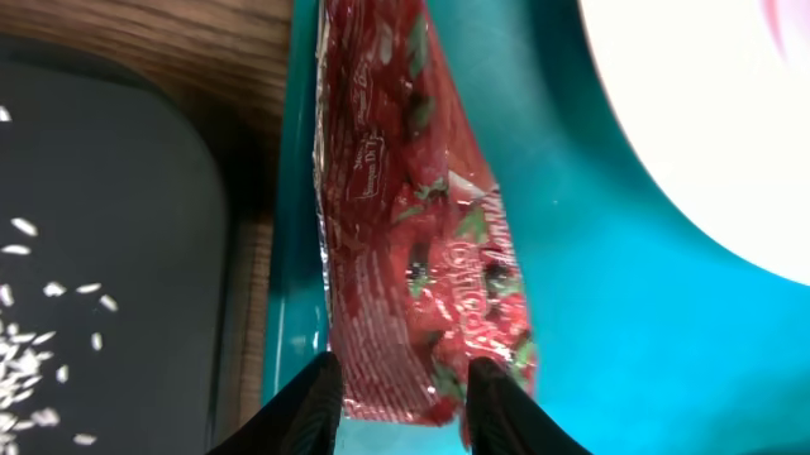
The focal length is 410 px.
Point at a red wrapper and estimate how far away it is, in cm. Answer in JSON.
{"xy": [423, 272], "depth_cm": 10.0}
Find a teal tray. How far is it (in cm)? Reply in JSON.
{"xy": [673, 334], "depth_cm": 12.5}
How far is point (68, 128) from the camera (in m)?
0.105
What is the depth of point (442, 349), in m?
0.106
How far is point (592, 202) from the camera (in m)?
0.112
